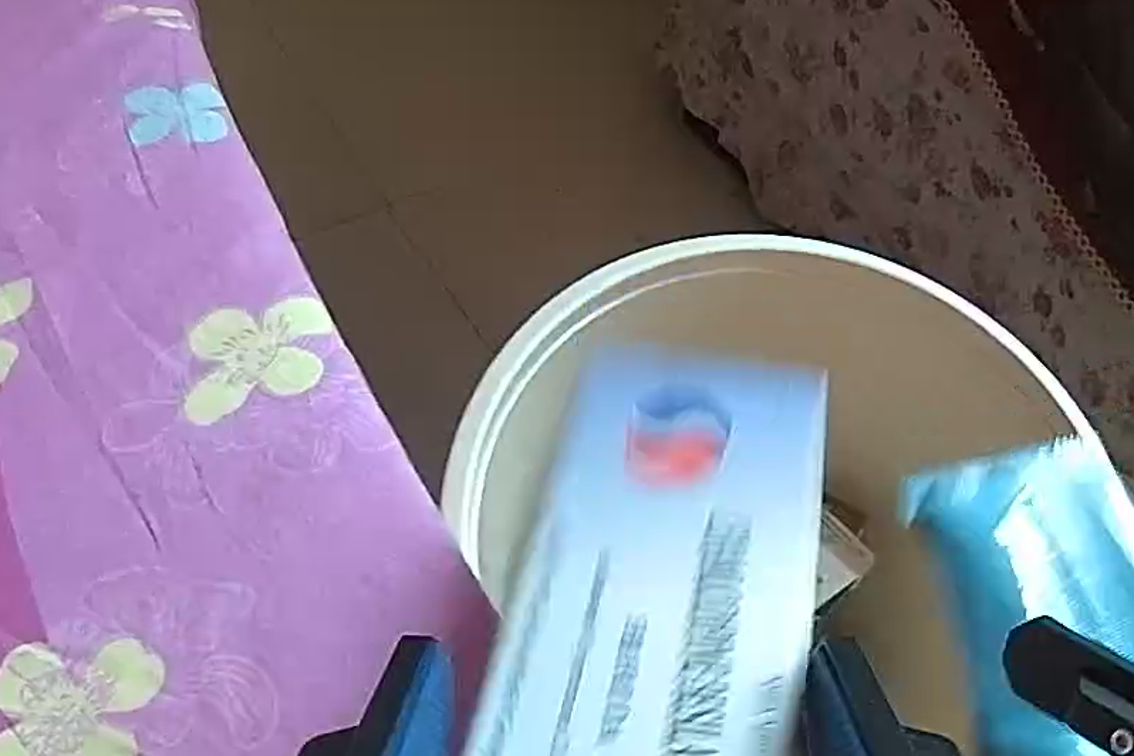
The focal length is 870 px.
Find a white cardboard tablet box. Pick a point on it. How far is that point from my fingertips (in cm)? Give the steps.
Where the fingertips would meet: at (621, 664), depth ≈ 13.1 cm
White cardboard tablet box: at (647, 712), depth ≈ 11.3 cm
Ahead = object depth − fingertip depth = 11.3 − 13.1 = -1.8 cm
Right of the fingertips ≈ 0.4 cm
Down from the fingertips ≈ 0.2 cm
Total distance = √(ahead² + right² + down²) = √((-1.8)² + 0.4² + 0.2²) = 1.9 cm
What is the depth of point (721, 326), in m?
0.370
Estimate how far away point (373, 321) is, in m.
0.742
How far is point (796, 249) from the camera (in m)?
0.346
